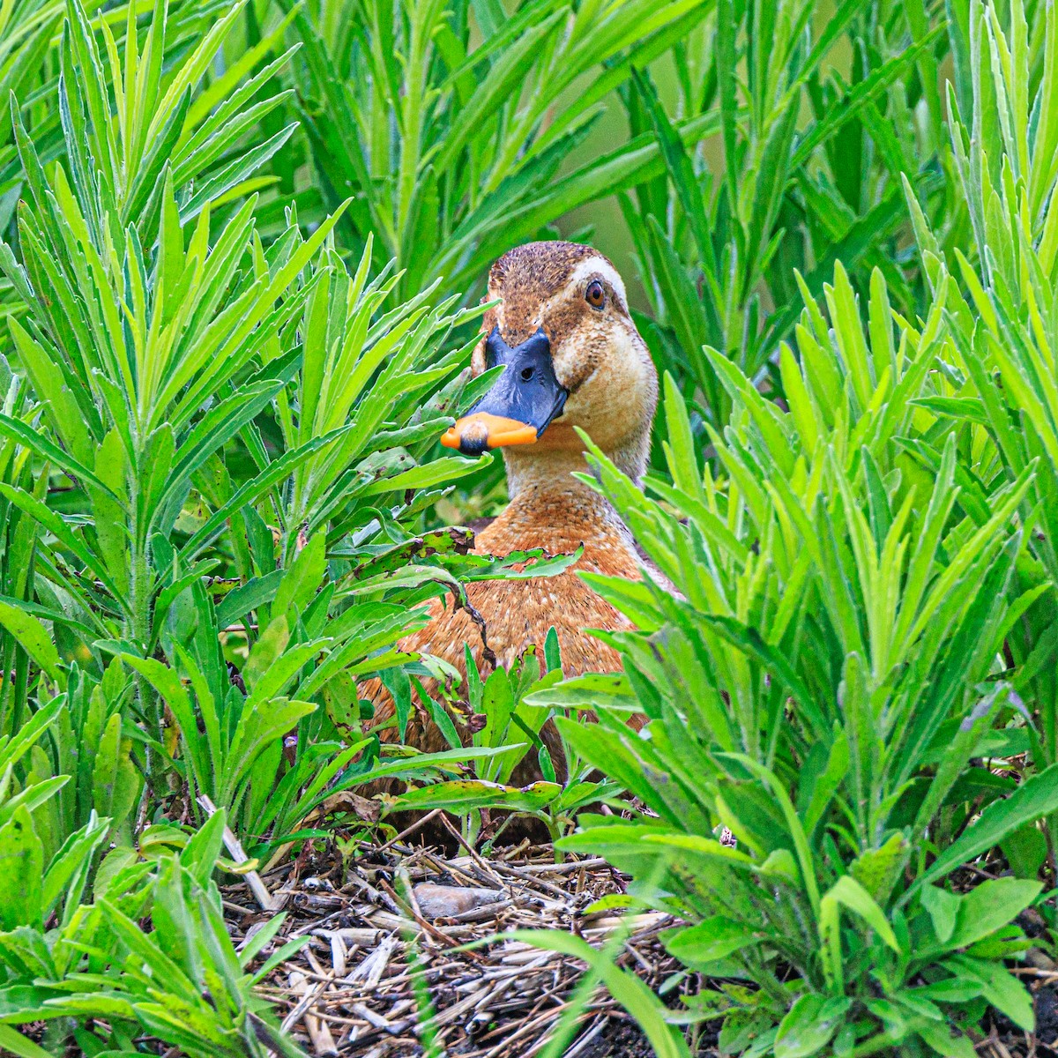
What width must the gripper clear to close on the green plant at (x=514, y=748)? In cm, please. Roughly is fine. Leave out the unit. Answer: 6
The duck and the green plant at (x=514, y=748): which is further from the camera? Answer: duck
